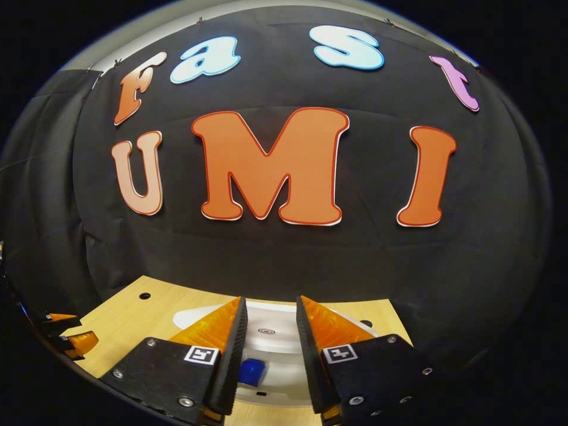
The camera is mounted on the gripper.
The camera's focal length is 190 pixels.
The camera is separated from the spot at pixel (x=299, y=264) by 484 mm.
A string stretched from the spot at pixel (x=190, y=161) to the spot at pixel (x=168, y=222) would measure 229 mm.
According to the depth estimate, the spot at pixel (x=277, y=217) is 429 mm from the camera.
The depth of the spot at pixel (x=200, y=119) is 354 mm.
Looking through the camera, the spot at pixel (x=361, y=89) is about 291 mm away.
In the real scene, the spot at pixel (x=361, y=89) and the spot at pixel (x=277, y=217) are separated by 384 mm, point to point.
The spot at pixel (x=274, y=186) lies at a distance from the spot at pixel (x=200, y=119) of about 249 mm.
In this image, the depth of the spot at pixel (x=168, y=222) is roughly 490 mm.
